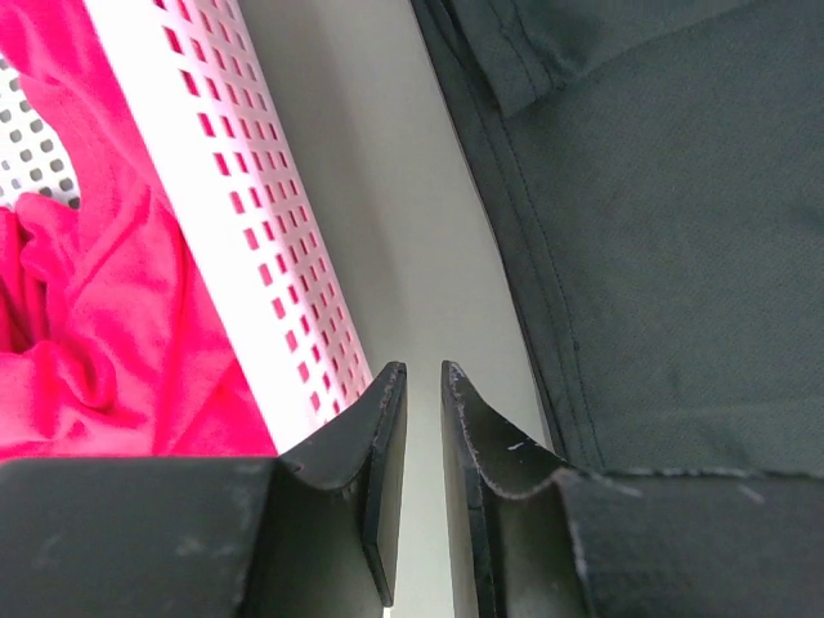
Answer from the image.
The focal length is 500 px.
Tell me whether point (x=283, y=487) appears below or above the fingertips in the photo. below
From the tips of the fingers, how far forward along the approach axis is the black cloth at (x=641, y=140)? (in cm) 7.5 centimetres
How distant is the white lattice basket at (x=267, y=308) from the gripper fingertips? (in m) 0.049 metres
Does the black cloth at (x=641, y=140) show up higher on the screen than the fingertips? yes
